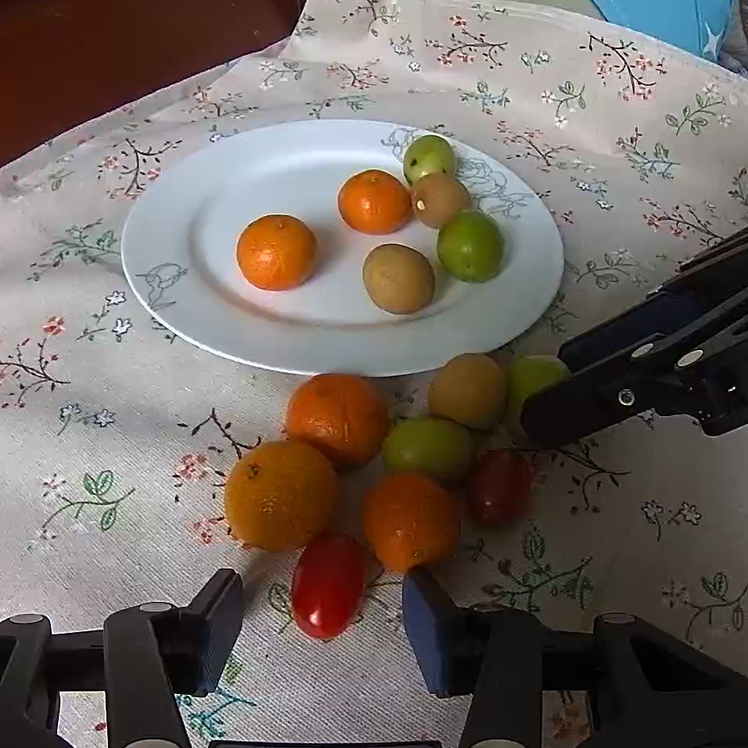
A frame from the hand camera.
[request] To bring the lime at x=468, y=247 horizontally closer to the red tomato at x=327, y=587, is moving it leftward in the image the wrong way?
A. no B. yes
[reply] A
[request] If the robot exchanged the positions of the red tomato at x=327, y=587 and the lime at x=468, y=247, would the lime at x=468, y=247 appear on the left or right of the red tomato at x=327, y=587?
A. left B. right
[reply] A
